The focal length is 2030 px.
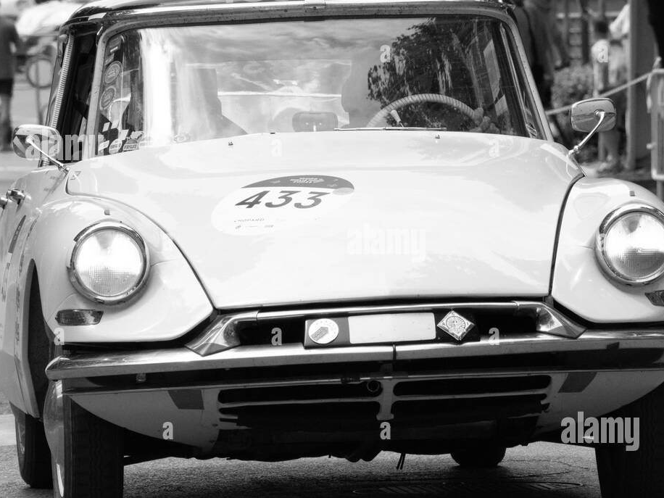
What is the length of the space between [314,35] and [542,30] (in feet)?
44.6

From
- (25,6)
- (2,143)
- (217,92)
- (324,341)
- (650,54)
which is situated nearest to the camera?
(324,341)

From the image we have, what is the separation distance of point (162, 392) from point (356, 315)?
1.88 feet

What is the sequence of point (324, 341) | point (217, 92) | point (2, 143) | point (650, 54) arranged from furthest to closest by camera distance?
point (2, 143), point (650, 54), point (217, 92), point (324, 341)

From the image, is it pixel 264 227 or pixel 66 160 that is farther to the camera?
pixel 66 160

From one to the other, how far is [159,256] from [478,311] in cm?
91

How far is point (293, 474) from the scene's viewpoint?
720cm

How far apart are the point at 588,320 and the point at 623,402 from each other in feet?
1.01

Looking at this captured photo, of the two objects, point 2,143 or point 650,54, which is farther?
point 2,143

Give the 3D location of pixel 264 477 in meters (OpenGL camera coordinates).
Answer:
(-0.24, -0.81, -7.18)

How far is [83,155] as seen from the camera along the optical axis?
679cm

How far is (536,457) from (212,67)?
1932 mm

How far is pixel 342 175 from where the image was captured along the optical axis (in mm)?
6103

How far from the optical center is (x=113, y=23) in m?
6.91

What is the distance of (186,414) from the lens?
5652 millimetres

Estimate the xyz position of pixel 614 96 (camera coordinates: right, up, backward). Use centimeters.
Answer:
(315, 170, -2261)

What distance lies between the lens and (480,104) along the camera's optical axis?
6.90 meters

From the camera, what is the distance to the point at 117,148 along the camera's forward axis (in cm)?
668

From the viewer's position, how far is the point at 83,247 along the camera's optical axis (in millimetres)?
5740

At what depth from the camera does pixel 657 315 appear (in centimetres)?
578

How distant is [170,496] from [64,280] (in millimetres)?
1315

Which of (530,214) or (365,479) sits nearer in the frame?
(530,214)

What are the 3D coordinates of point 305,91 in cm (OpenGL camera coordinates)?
(-9, 52, -674)
